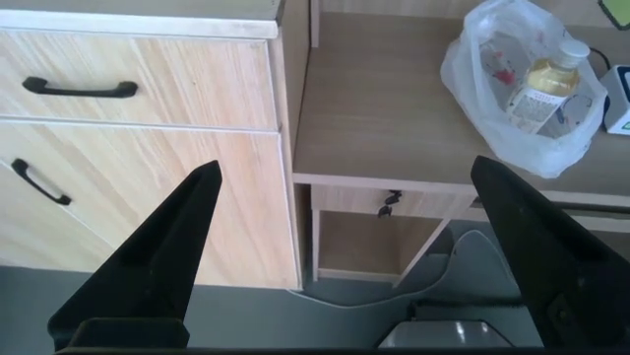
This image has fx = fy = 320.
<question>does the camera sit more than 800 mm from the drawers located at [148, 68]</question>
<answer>No.</answer>
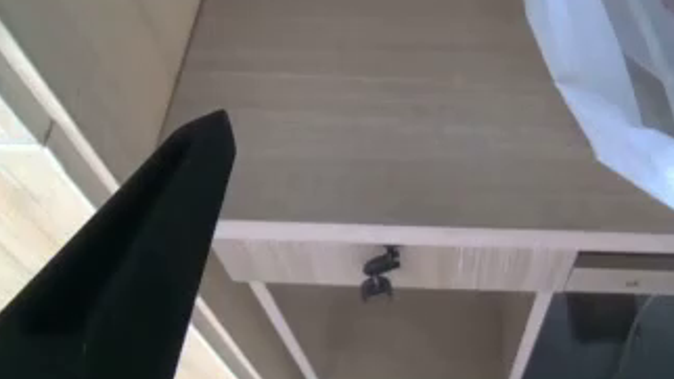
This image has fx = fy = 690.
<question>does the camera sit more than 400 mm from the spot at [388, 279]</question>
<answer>Yes.</answer>
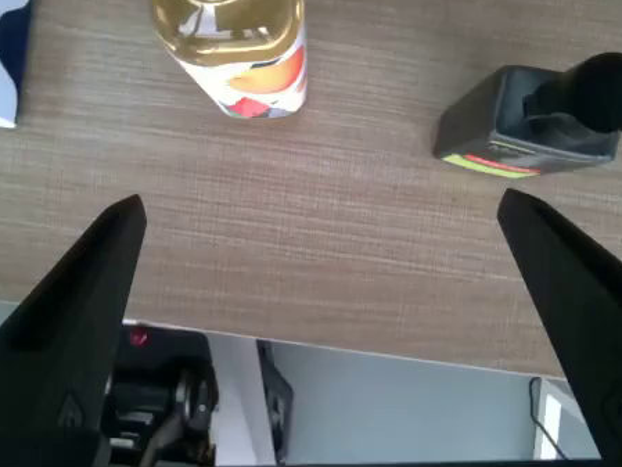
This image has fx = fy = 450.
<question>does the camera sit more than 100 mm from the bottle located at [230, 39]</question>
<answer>Yes.</answer>
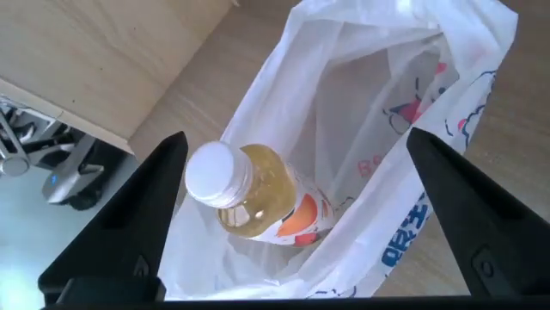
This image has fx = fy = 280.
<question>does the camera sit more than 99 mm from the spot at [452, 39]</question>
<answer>Yes.</answer>
